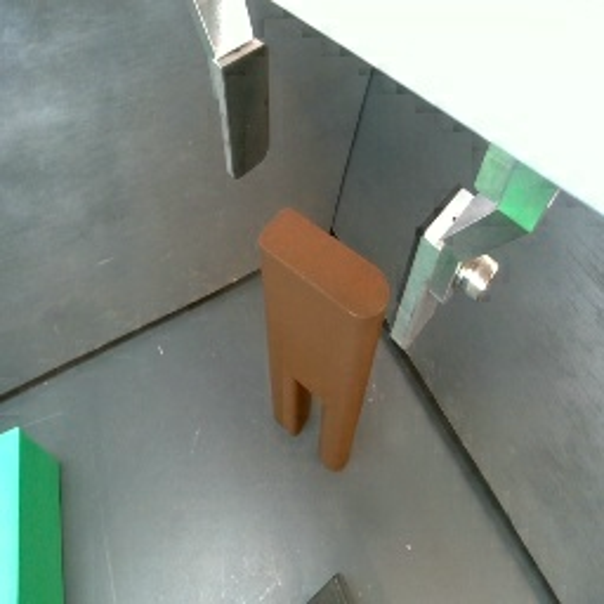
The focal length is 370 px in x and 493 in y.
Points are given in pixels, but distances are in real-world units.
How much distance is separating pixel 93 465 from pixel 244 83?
0.244 meters

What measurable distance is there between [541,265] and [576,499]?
0.114m

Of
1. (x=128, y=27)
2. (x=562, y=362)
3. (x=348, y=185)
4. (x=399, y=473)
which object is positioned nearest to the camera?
(x=562, y=362)

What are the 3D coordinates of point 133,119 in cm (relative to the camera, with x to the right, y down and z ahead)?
(-13.3, -11.5, 30.3)

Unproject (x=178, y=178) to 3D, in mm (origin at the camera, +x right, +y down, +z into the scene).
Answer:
(-101, -82, 319)

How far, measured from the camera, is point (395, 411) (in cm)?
29.6

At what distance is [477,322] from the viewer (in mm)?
276

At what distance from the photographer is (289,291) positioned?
17.7 centimetres

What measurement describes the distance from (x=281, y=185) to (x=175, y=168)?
0.096 metres

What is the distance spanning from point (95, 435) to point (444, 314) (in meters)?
0.284

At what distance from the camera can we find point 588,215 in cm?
24.2

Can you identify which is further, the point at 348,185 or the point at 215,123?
the point at 348,185

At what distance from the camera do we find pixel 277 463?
27.8 centimetres

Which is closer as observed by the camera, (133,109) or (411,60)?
(411,60)

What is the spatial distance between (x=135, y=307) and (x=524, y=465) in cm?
31.2

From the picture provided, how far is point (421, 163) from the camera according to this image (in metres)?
0.322

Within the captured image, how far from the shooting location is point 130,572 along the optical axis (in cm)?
24.4

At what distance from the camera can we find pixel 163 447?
28.3 cm

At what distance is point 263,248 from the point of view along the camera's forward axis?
0.172m

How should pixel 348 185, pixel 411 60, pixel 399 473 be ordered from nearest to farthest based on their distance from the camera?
1. pixel 411 60
2. pixel 399 473
3. pixel 348 185

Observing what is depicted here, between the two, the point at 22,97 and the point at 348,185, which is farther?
the point at 348,185

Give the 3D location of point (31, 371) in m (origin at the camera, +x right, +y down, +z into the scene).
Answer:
(-0.215, 0.041, 0.299)

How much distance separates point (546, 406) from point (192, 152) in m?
0.307
